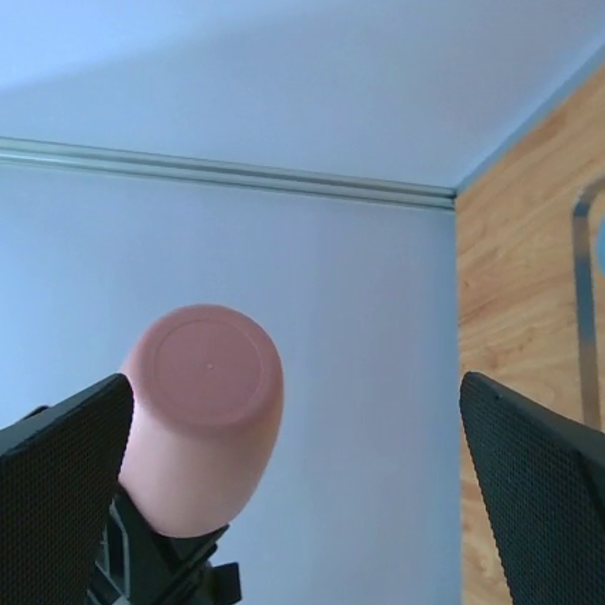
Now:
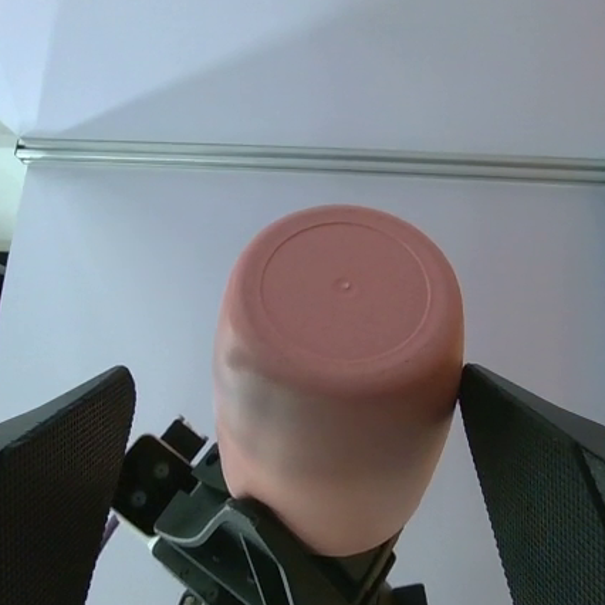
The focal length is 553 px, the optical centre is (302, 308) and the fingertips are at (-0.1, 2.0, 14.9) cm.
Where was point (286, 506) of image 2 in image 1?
[147, 501]
